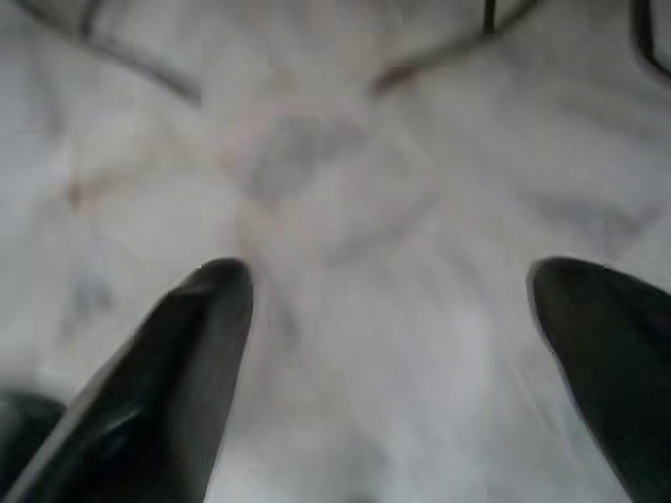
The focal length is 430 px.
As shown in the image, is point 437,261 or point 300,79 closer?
point 437,261

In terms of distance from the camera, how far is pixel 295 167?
83.8cm

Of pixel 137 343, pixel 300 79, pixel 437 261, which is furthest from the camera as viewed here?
pixel 300 79

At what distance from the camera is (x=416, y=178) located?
82.0 centimetres

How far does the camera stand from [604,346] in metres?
0.07

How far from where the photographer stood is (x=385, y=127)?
85.1cm

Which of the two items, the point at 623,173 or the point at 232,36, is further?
the point at 232,36

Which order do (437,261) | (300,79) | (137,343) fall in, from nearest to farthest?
1. (137,343)
2. (437,261)
3. (300,79)

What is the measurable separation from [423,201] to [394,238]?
0.09m

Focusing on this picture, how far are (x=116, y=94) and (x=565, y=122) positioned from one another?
938 mm

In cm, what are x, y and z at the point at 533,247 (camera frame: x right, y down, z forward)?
(36.5, -0.3, 78.7)

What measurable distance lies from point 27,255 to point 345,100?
2.299ft

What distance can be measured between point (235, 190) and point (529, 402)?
63.0 centimetres

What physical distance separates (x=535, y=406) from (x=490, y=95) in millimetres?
590

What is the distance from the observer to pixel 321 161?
83.8 cm

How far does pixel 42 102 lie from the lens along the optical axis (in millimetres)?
925

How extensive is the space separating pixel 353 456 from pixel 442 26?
2.845ft

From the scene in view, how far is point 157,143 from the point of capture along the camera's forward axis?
34.24 inches

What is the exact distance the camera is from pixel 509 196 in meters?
0.81

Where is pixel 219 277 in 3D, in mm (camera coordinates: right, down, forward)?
(-23, 5, 83)

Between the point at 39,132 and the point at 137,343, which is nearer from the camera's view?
the point at 137,343

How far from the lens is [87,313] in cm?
78.4

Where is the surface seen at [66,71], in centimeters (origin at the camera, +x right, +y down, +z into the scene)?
(-60.8, -40.1, 94.9)
